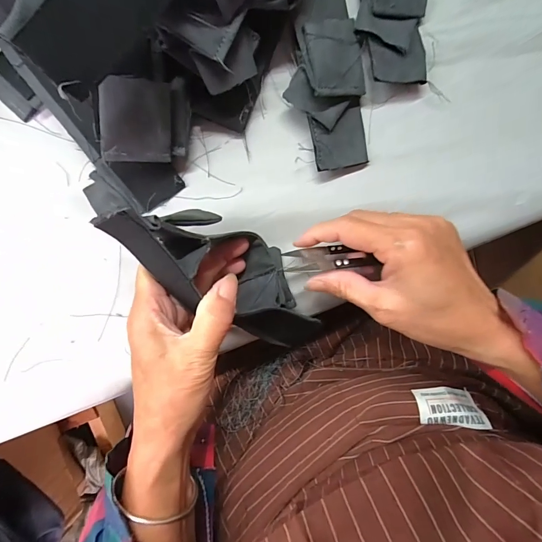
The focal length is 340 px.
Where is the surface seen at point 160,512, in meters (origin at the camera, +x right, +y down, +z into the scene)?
(-0.068, 0.148, 0.210)

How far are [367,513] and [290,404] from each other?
163mm

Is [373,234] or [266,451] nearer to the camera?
[373,234]

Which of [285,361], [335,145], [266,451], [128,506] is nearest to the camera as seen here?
[128,506]

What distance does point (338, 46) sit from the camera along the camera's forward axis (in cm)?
24.8

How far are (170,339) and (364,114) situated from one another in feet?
0.732

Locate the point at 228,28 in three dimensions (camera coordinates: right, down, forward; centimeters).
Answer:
(-2.7, -15.6, 22.0)

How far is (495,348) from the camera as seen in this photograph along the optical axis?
0.210 meters

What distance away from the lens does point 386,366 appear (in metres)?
0.333

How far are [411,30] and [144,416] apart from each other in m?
0.329

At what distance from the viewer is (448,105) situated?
27.1 cm

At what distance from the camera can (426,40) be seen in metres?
0.263

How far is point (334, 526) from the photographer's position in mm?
168

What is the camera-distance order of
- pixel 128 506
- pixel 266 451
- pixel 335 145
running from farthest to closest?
pixel 266 451 → pixel 335 145 → pixel 128 506

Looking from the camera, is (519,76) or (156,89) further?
(519,76)

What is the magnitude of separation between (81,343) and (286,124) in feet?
0.792

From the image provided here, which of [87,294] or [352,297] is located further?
[87,294]

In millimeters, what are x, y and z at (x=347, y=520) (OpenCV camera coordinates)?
(38, 123, 169)

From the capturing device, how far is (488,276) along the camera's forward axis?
45.4 centimetres

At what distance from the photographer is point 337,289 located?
236mm

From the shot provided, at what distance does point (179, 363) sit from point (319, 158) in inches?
6.96

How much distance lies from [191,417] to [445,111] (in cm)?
29.3

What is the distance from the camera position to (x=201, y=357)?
0.651ft
